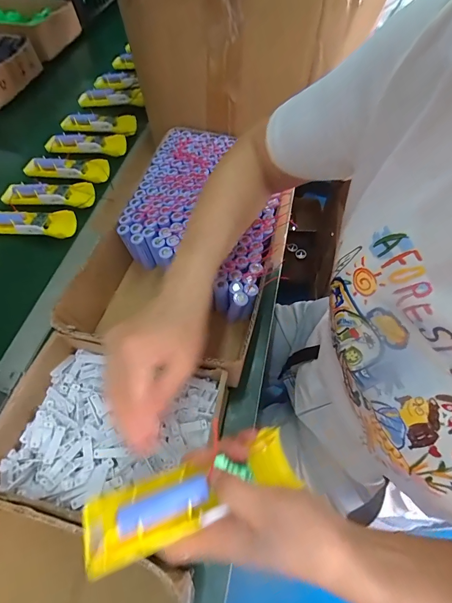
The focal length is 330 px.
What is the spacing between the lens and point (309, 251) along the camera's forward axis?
1.35 meters

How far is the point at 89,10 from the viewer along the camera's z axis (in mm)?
878

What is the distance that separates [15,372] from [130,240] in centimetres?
22.7

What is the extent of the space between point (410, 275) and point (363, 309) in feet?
0.15

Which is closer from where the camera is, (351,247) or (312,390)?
(351,247)

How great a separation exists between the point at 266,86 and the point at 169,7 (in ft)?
0.54

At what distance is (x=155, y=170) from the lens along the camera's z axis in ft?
1.69

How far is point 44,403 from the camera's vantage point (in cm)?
36.7

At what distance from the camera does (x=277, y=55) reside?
463 millimetres

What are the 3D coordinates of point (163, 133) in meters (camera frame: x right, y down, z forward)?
(-0.122, -0.325, 0.631)

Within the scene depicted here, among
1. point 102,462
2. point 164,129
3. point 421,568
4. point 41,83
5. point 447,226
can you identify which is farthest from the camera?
point 41,83

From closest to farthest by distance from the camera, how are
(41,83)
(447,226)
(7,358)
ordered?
(447,226) < (7,358) < (41,83)

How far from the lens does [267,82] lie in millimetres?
488

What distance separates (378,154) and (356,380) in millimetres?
184

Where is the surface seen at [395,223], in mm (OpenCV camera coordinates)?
(125, -58, 241)

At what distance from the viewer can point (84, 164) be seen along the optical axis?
60.3 cm

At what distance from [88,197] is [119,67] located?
44.3 centimetres

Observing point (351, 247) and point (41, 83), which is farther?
point (41, 83)

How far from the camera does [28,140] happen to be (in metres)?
0.79

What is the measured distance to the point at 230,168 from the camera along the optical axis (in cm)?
36.9

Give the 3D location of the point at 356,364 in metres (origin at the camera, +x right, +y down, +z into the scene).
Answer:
(0.113, 0.054, 0.282)

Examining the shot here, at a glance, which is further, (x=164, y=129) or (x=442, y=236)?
(x=164, y=129)

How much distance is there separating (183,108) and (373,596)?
27.54 inches
